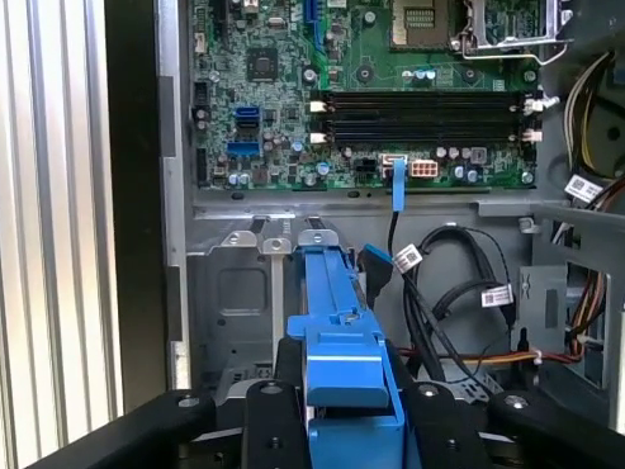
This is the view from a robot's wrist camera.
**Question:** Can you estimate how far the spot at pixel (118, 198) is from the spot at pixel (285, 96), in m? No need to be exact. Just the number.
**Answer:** 0.18

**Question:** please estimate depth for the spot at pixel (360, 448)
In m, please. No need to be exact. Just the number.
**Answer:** 0.11

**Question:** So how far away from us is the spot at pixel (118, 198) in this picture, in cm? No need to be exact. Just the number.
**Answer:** 19

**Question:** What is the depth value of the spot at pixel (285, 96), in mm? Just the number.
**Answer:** 346

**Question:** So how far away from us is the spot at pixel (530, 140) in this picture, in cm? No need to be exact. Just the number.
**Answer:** 34

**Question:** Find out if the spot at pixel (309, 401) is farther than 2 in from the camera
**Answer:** Yes

